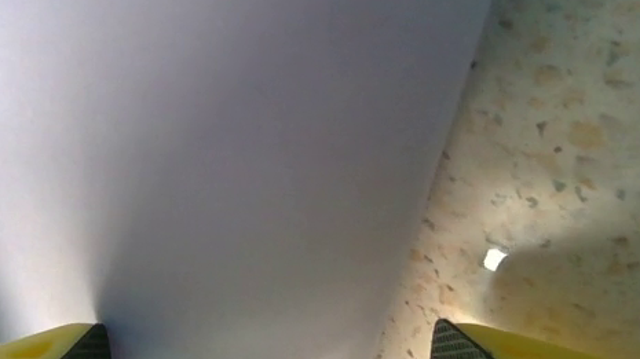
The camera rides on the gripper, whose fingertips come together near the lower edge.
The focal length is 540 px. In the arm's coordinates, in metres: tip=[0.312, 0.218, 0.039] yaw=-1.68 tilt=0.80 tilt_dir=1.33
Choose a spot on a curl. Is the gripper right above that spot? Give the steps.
Curl: at (194, 62)
Spot straight below the gripper: (279, 344)
Offset right in the image: about -0.008 m
Offset up in the image: about 0.049 m
Image right, in the arm's axes = (cos(yaw), sin(yaw)) = (cos(-1.68), sin(-1.68)) = (-0.109, -0.994)
Image up, in the arm's axes = (-sin(yaw), cos(yaw)) = (0.994, -0.109)
Move = offset right * image right + offset up * image up = -0.008 * (-0.109, -0.994) + 0.049 * (0.994, -0.109) = (0.050, 0.003) m
New position = tip + move = (0.312, 0.218) + (0.050, 0.003) = (0.362, 0.221) m
Length of the move = sqrt(0.050^2 + 0.003^2) = 0.050 m
Lined up (within 0.02 m)? 0.050 >= 0.02, so no
